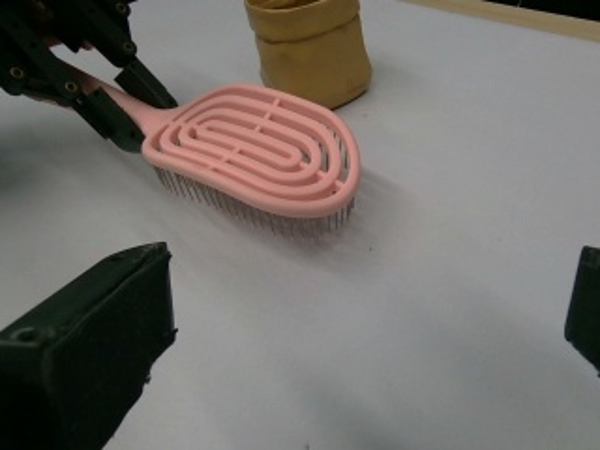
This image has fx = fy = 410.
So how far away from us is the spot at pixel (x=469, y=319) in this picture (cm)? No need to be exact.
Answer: 17
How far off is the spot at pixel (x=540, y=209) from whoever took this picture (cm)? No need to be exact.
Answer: 21
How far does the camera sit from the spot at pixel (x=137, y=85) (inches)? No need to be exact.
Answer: 10
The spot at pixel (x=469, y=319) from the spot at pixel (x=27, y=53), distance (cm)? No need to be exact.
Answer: 25
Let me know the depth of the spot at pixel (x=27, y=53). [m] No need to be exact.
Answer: 0.21
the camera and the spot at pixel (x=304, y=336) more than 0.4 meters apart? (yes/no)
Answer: no
